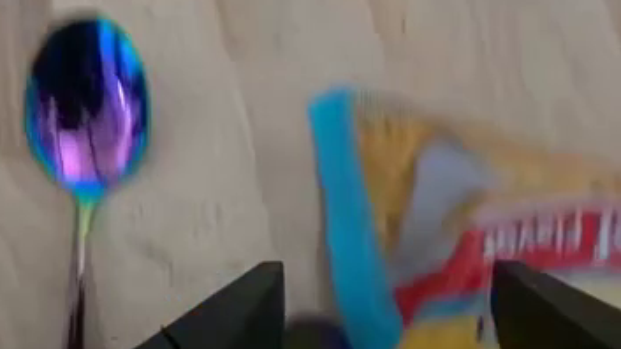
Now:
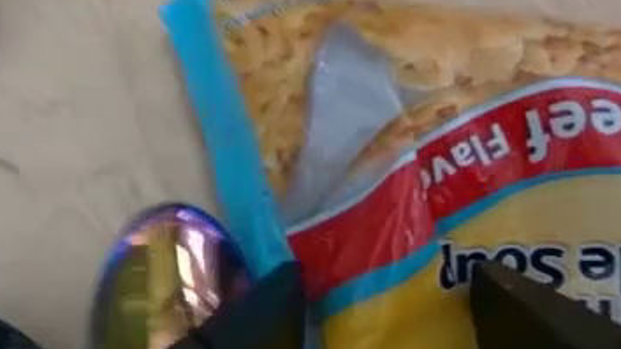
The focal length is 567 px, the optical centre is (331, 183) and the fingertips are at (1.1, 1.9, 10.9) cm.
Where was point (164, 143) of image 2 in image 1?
[289, 248]
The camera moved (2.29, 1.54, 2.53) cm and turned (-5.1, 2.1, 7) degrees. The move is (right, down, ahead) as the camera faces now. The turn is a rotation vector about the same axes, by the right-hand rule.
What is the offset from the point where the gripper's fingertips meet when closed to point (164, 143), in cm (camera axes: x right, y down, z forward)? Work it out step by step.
Same point in image 1: (289, 248)
Lens distortion: small
With the camera's turn undone = (289, 248) rotated by (5.1, -2.1, -7) degrees = (274, 203)
Parallax in x = 274 - 164 = 110 px
Pixels from centre = 274 - 331 = -57 px
Depth = (focal length * move right - pixels from centre * move ahead) / parallax = (567 * 2.29 - (-57) * 2.53) / 110 = (1298.43 - (-144.21)) / 110 = 1442.64 / 110 = 13.1 cm
Right of the camera = (x - centre x) * depth / focal length = (164 - 331) * 13.1 / 567 = -3.9 cm
Down from the camera = (y - centre y) * depth / focal length = (143 - 183) * 13.1 / 567 = -0.9 cm
From the fingertips = (right, down, depth) - fingertips = (-3.9, -0.9, 13.1) - (1.1, 1.9, 10.9) = (-5.0, -2.8, 2.2) cm
If I closed now, would that point be between the fingertips? no
